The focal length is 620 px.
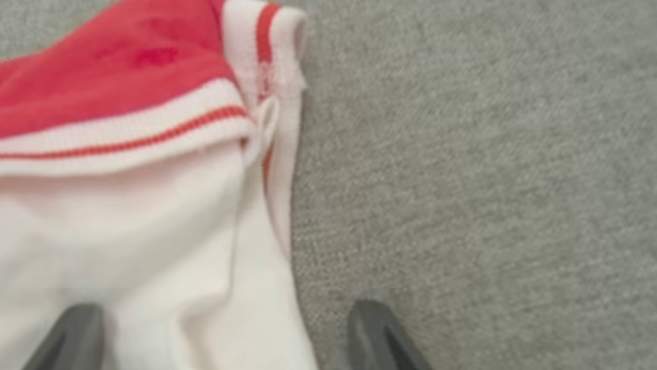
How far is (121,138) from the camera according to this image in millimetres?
104

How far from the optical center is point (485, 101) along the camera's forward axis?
0.12 meters

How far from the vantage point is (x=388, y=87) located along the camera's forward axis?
4.88 inches

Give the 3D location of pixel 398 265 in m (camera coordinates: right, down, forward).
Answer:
(0.011, 0.013, 0.102)

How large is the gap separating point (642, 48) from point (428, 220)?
0.05 meters

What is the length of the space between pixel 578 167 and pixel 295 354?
0.177ft

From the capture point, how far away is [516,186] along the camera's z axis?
0.350 ft

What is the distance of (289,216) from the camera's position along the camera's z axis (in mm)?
111

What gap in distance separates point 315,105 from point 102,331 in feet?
0.19

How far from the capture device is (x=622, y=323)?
0.09 metres

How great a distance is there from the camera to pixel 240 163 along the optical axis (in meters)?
0.11

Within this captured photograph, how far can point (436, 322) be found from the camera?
9.6 centimetres

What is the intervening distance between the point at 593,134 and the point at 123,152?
3.02 inches

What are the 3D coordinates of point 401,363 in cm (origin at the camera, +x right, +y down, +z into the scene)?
(1.1, 2.6, 8.9)

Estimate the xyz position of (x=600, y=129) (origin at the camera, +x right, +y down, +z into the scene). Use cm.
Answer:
(4.4, -0.8, 11.0)

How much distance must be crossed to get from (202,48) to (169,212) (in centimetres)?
3.4

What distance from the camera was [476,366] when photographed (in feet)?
0.30
